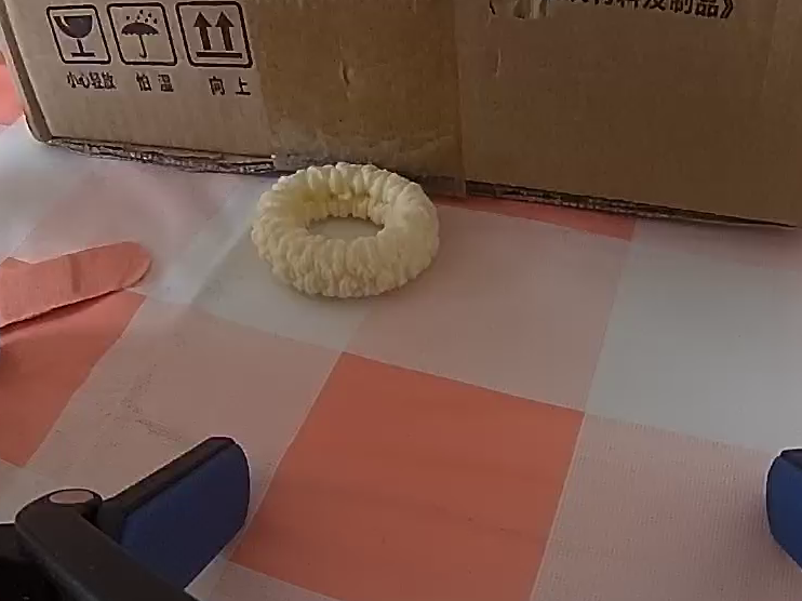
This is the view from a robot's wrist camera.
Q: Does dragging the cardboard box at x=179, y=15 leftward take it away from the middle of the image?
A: yes
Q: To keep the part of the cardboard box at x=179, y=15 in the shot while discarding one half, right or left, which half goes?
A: right
